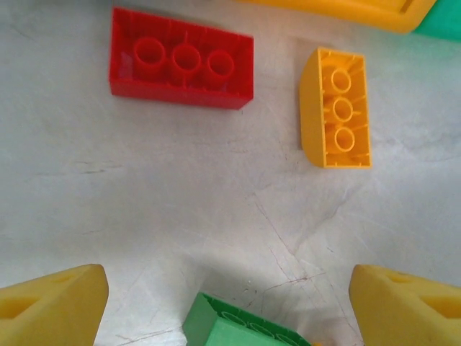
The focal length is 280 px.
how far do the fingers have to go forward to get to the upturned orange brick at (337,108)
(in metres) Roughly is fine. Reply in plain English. To be level with the upturned orange brick at (337,108), the gripper must still advance 0.09 metres.
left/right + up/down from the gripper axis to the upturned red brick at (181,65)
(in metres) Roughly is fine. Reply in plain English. The in-plane displacement from the gripper axis to the upturned red brick at (181,65) amounts to 0.02 metres to the left and 0.06 metres up.
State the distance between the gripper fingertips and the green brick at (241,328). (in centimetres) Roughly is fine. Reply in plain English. Measured at the fingertips, my distance to the green brick at (241,328) is 4 centimetres.
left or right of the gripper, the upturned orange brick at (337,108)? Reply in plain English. With respect to the fingers, the upturned orange brick at (337,108) is located on the right.
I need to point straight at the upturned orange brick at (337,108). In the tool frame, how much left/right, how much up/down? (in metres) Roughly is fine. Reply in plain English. The in-plane displacement from the gripper axis to the upturned orange brick at (337,108) amounts to 0.06 metres to the right and 0.04 metres up.
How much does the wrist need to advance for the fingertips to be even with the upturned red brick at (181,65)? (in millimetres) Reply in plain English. Measured along the approach axis, the fingertips are short of the upturned red brick at (181,65) by 72 millimetres.
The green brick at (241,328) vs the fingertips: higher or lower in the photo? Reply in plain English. The green brick at (241,328) is lower in the photo.
